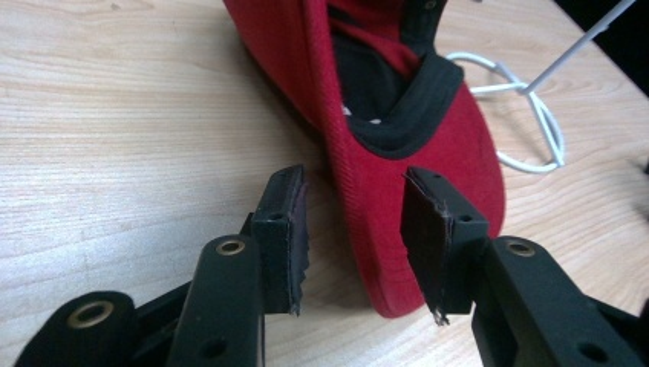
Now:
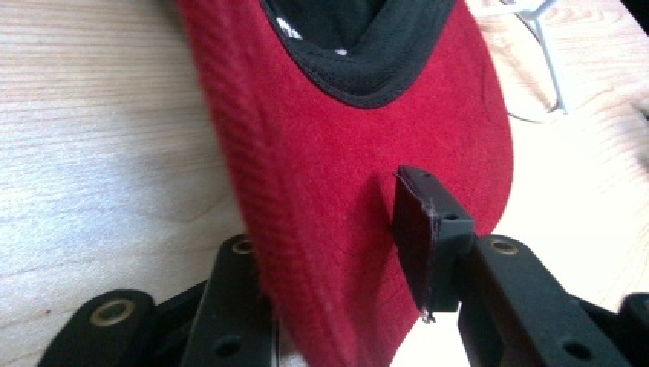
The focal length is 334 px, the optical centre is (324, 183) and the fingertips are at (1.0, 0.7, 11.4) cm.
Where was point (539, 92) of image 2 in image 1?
[537, 149]
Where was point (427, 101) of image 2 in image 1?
[437, 156]
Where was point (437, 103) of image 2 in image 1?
[444, 157]
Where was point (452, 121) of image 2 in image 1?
[456, 170]
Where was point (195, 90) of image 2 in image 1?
[284, 145]
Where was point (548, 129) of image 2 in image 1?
[543, 178]
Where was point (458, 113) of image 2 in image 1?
[461, 165]
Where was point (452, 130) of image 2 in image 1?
[456, 177]
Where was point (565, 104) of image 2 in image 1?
[559, 159]
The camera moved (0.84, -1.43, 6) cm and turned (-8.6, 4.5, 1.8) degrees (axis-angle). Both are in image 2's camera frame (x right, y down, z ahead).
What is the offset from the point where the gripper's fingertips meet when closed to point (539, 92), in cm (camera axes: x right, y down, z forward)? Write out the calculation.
In image 1: (537, 149)
Lens distortion: small
With the camera's turn undone = (537, 149) rotated by (8.6, -4.5, -1.8) degrees = (505, 94)
Disparity in x = 505 − 539 = -34 px
Pixels from centre = 505 − 324 = 181 px
Depth = (focal length × move right − pixels from centre × move ahead) / disparity = (334 × 0.84 − 181 × 6) / (-34) = (280.56 − 1086) / (-34) = -805.44 / (-34) = 23.7 cm
Right of the camera ≈ 15.4 cm
Down from the camera ≈ -6.6 cm
From the fingertips = (right, down, depth) − fingertips = (15.4, -6.6, 23.7) − (1.0, 0.7, 11.4) = (14.4, -7.3, 12.3) cm
Would the fingertips close on that exact spot? no
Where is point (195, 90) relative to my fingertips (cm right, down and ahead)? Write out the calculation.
In image 1: (284, 145)
Lens distortion: small
With the camera's turn undone = (284, 145) rotated by (8.6, -4.5, -1.8) degrees = (253, 94)
Disparity in x = 253 − 195 = 58 px
Pixels from centre = 253 − 324 = -71 px
Depth = (focal length × move right − pixels from centre × move ahead) / disparity = (334 × 0.84 − (-71) × 6) / 58 = (280.56 − (-426)) / 58 = 706.56 / 58 = 12.2 cm
Right of the camera = (x − centre x) × depth / focal length = (195 − 324) × 12.2 / 334 = -4.7 cm
Down from the camera = (y − centre y) × depth / focal length = (90 − 183) × 12.2 / 334 = -3.4 cm
From the fingertips = (right, down, depth) − fingertips = (-4.7, -3.4, 12.2) − (1.0, 0.7, 11.4) = (-5.7, -4.1, 0.8) cm
Would the fingertips close on that exact spot? no
